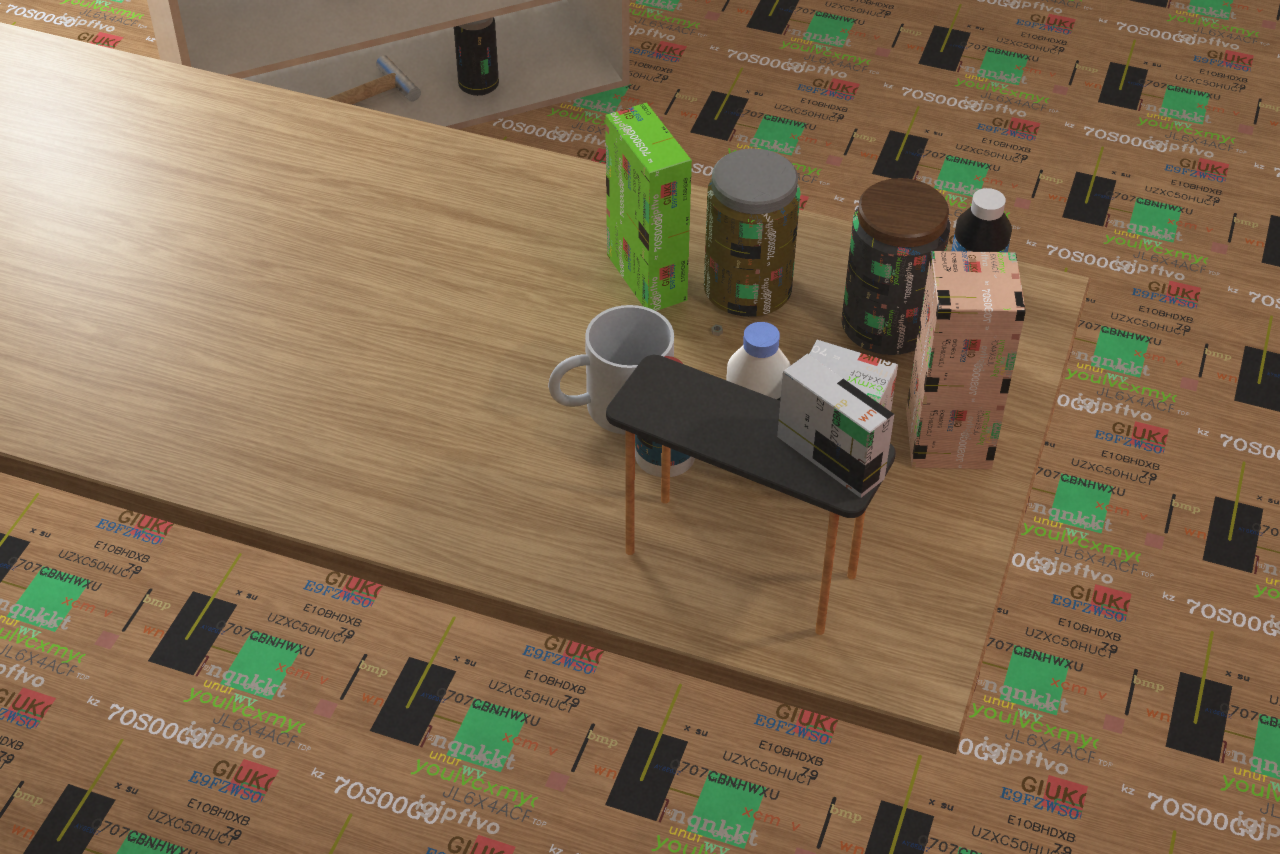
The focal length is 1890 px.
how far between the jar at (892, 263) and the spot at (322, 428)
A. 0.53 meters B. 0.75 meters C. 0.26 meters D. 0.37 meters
A
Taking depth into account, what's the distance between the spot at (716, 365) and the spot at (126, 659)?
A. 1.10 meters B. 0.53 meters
A
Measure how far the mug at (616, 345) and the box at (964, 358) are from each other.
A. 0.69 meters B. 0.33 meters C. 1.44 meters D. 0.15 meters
B
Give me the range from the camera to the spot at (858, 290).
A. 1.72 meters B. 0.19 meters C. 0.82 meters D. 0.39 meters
A
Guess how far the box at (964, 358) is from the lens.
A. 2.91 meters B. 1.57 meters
B
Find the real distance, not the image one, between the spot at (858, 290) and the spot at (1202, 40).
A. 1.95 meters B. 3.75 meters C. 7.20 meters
A
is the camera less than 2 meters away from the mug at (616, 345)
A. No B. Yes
B
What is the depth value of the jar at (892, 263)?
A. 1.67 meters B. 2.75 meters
A
